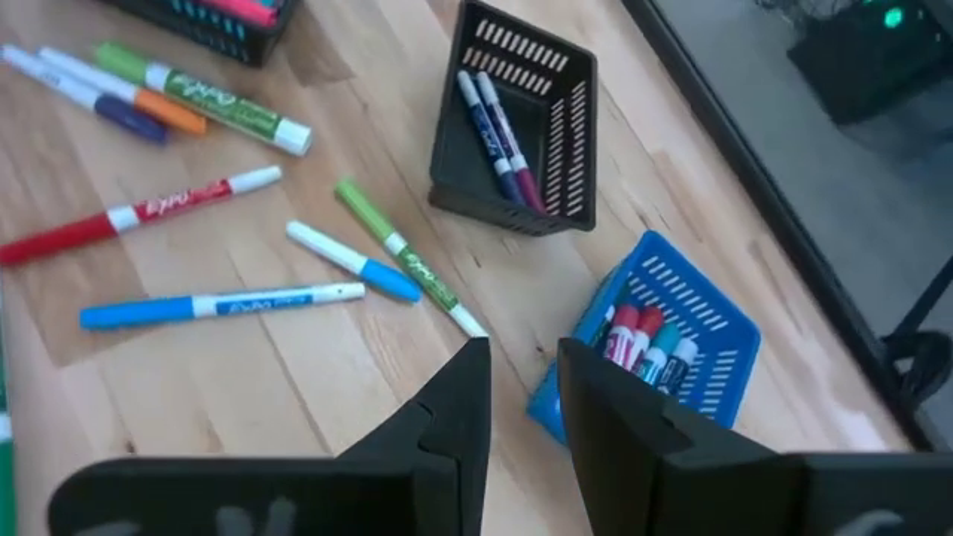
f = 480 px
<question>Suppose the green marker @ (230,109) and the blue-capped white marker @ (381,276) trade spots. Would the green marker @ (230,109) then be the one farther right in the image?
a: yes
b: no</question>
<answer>a: yes</answer>
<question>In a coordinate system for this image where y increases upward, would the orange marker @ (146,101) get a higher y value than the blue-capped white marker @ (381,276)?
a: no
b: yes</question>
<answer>b: yes</answer>
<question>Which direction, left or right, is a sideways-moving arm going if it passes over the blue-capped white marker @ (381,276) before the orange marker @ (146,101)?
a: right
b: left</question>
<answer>b: left</answer>
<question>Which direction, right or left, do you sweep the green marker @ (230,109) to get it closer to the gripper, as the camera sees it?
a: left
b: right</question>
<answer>b: right</answer>
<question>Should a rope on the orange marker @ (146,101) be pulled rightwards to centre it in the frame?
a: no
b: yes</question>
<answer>b: yes</answer>
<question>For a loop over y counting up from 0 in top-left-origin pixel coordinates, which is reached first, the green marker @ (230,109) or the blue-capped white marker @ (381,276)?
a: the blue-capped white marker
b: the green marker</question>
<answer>b: the green marker</answer>
